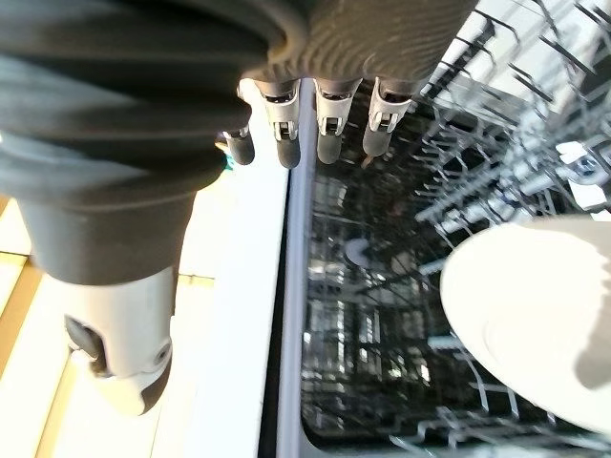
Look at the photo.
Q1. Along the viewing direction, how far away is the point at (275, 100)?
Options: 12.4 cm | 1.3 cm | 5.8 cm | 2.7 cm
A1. 12.4 cm

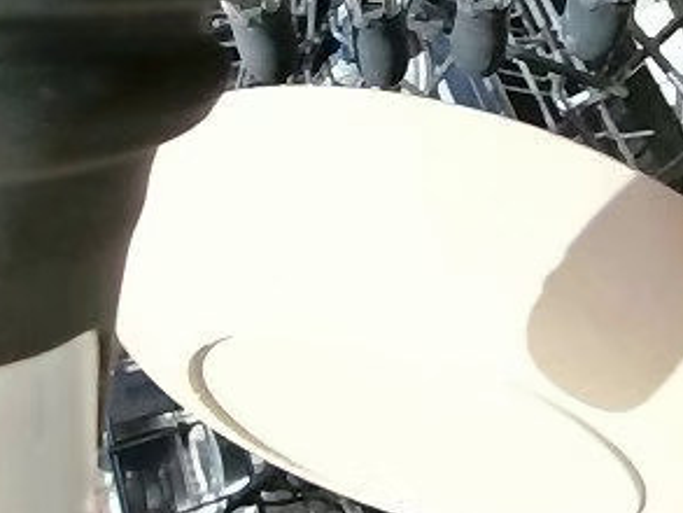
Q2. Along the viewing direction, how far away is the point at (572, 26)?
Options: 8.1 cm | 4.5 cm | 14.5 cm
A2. 14.5 cm

